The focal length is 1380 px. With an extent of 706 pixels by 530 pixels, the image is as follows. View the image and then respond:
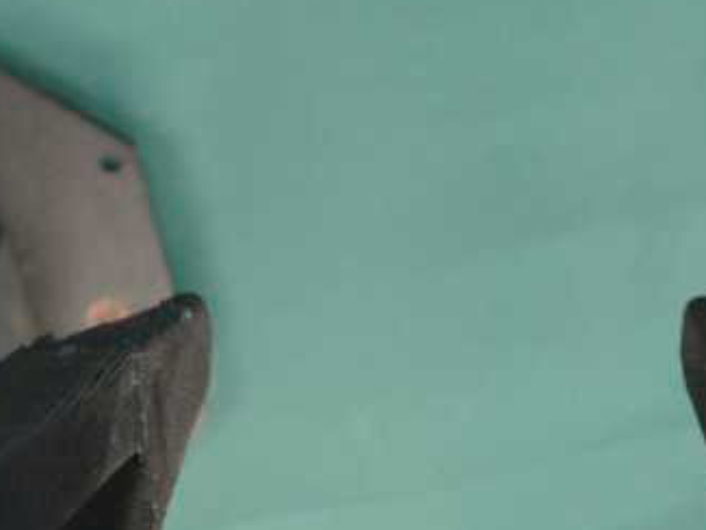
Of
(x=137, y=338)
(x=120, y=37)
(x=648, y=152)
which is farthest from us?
(x=648, y=152)

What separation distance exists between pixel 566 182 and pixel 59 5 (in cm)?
15.6

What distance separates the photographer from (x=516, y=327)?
17.11 inches

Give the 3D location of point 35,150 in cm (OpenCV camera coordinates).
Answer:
(-8.6, -3.1, 38.0)

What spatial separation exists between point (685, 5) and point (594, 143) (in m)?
0.049

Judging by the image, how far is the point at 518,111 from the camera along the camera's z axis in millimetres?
407

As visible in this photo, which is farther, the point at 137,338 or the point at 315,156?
the point at 315,156

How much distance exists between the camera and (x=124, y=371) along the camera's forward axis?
13.5 cm

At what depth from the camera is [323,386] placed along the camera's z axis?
435mm

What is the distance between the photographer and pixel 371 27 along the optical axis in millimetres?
393

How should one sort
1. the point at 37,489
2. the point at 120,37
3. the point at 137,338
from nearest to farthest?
the point at 37,489 → the point at 137,338 → the point at 120,37

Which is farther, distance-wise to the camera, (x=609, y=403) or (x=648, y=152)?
(x=609, y=403)

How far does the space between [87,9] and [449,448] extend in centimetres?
17.9

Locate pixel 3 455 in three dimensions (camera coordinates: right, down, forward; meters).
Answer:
(-0.027, 0.015, 0.110)

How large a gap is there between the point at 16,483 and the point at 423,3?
299 mm

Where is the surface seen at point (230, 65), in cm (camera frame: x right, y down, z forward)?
(-3.4, -5.6, 39.3)

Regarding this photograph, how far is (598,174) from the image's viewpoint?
0.418 meters

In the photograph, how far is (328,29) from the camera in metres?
0.392

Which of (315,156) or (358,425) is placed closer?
(315,156)

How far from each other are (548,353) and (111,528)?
311mm

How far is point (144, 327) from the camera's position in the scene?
0.148 metres

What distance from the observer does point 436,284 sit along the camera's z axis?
426 millimetres
